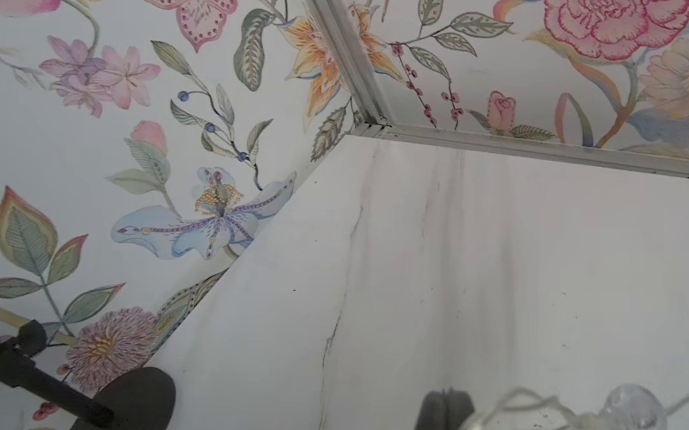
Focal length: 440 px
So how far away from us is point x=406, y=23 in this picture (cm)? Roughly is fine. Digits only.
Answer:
60
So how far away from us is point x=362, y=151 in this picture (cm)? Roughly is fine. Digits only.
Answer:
68
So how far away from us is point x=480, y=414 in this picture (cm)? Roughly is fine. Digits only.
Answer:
36
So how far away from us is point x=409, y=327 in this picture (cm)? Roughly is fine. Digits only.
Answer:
44
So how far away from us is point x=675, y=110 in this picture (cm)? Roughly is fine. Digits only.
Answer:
42
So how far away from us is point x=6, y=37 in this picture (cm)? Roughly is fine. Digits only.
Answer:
47
